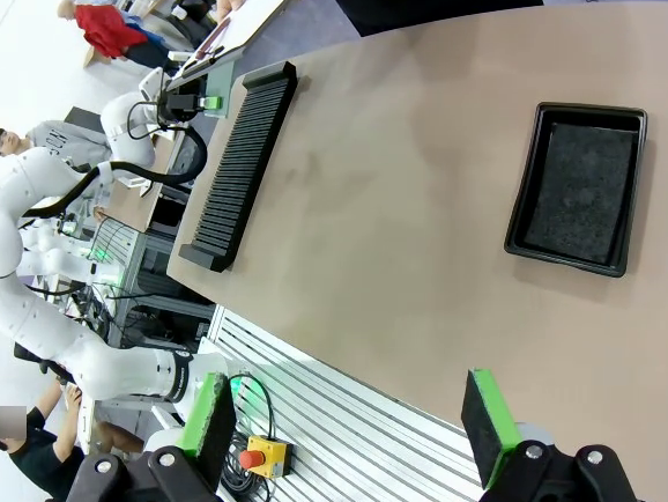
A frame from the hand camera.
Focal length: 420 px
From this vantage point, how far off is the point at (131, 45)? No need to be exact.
2.73 m.

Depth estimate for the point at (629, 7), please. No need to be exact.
0.39 m.

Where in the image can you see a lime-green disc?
Not in this picture.

